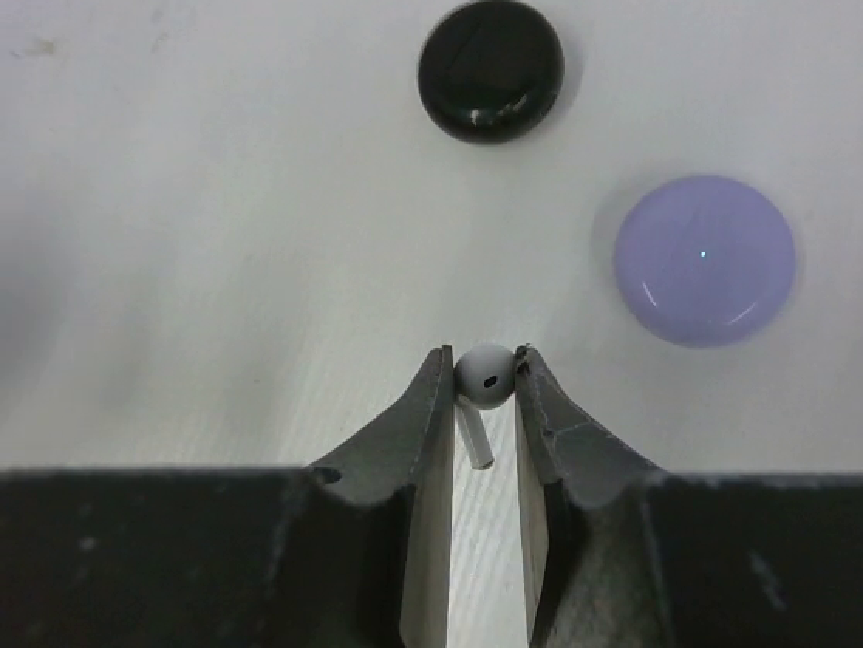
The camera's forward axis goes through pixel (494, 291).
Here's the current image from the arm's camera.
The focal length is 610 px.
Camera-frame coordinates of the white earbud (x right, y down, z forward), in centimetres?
(-0.3, 1.9, 13.3)
